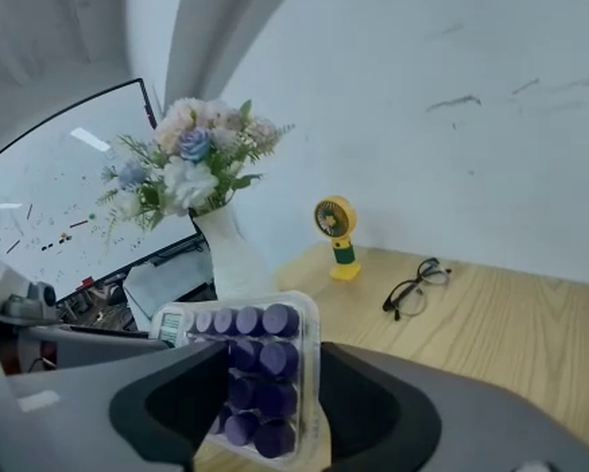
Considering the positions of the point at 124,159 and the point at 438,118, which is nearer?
the point at 438,118

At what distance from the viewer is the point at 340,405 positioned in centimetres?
7.1

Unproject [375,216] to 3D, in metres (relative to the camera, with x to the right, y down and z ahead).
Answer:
(0.165, -0.040, 0.405)

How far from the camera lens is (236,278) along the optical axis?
27.2cm

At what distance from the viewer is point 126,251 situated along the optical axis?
0.77 meters

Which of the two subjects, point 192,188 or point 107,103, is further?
point 107,103

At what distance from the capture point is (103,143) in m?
0.66

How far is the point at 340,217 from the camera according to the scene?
0.34 metres

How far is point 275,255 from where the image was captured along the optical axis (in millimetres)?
868

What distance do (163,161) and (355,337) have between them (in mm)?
317

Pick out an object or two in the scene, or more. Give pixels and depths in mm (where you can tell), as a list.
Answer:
- whiteboard [61, 193]
- small yellow fan [337, 233]: 355 mm

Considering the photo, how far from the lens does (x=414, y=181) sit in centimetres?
31.3

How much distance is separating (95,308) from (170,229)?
3.10m

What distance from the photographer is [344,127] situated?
1.196 feet

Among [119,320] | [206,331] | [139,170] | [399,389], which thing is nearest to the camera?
[399,389]

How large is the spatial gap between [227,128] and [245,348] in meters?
0.23

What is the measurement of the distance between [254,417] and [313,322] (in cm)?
5.9

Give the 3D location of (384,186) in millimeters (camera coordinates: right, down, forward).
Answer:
(168, -91, 362)
